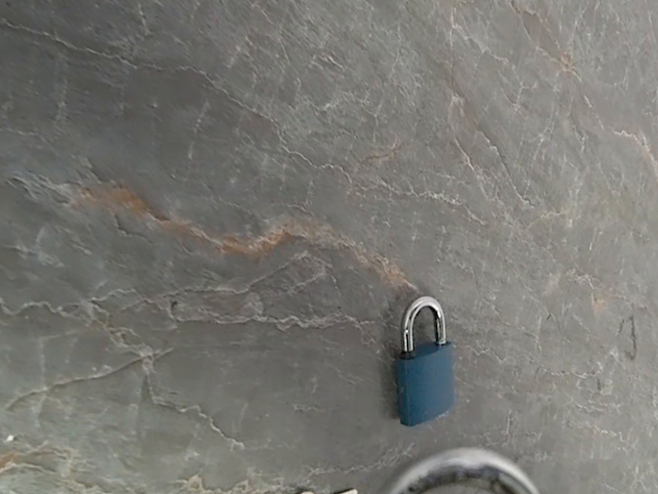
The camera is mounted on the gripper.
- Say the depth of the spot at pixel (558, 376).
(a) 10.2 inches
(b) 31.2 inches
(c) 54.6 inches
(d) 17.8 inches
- d
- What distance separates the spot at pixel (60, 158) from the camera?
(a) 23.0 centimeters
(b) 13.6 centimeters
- a
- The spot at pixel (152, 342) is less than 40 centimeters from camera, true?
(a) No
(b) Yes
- b
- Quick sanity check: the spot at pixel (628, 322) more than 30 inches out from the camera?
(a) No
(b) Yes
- a
